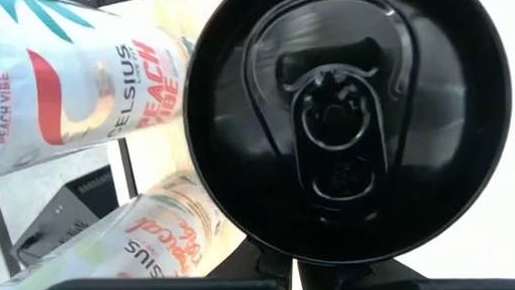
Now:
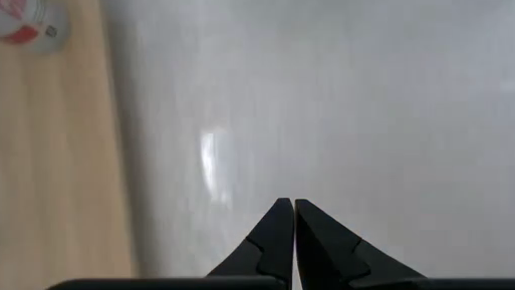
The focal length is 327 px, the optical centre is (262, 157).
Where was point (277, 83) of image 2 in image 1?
out of view
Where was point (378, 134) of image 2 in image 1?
out of view
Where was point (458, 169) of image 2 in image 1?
out of view
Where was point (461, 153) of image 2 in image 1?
out of view
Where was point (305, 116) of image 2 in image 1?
out of view
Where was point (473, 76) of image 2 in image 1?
out of view
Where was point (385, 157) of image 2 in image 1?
out of view
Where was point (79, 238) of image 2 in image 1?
out of view
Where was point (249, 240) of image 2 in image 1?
on the gripper
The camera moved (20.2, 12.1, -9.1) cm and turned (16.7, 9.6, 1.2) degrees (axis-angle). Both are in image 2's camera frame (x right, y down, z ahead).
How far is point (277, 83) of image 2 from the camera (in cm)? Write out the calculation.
Match in image 1: out of view, so can't triangulate
Depth by eye ≈ 33.1 cm
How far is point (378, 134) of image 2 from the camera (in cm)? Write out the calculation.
Match in image 1: out of view, so can't triangulate
Depth by eye ≈ 32.4 cm
